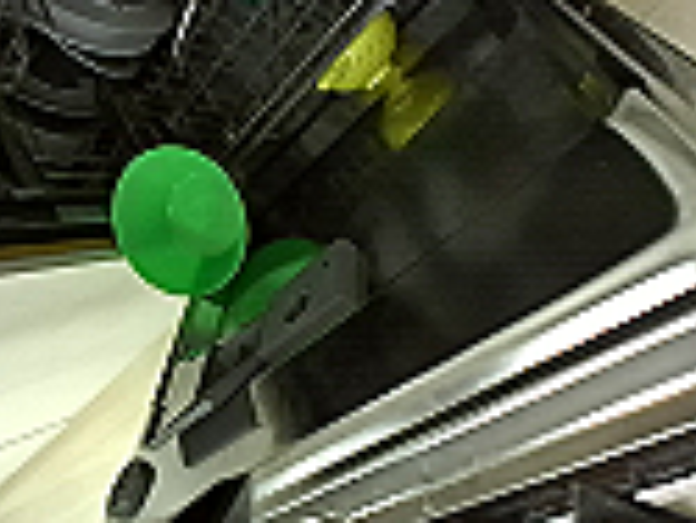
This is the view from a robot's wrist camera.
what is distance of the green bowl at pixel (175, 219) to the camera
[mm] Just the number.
662
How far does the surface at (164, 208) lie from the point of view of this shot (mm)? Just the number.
655
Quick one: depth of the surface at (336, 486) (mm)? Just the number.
218
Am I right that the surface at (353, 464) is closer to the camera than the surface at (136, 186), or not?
yes
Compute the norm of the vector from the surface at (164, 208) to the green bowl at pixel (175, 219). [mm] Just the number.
20
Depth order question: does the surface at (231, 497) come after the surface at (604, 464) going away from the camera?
no
